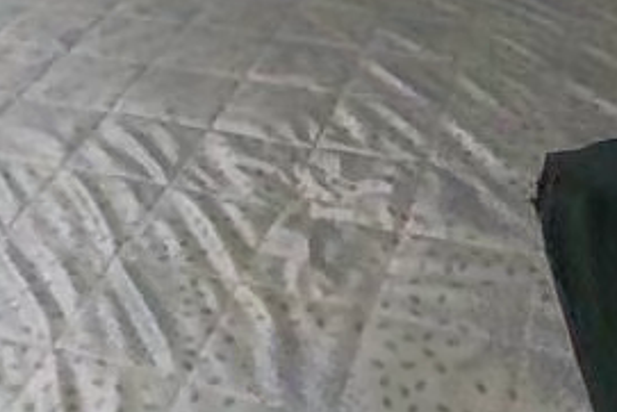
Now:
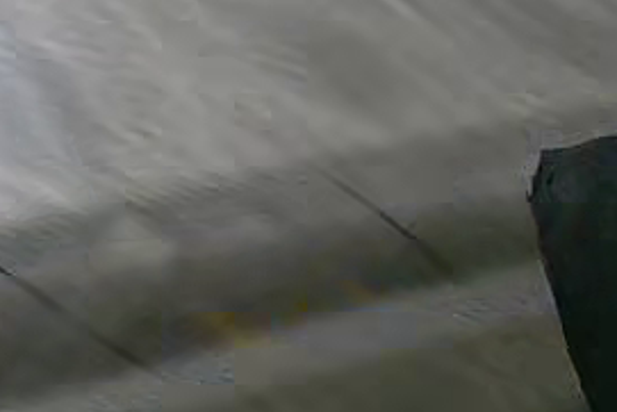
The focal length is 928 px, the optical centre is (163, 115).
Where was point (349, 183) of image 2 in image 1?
out of view
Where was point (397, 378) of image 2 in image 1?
out of view
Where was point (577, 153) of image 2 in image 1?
on the gripper
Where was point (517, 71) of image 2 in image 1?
out of view
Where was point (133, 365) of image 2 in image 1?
out of view
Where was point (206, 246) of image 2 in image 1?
out of view
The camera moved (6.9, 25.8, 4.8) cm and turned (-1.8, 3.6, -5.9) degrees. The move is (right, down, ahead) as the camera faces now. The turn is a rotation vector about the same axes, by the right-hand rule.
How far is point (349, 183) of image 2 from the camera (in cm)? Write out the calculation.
Same point in image 1: out of view, so can't triangulate
Depth: about 36.4 cm
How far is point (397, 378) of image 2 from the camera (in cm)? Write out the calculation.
Same point in image 1: out of view, so can't triangulate
Depth: about 36.1 cm
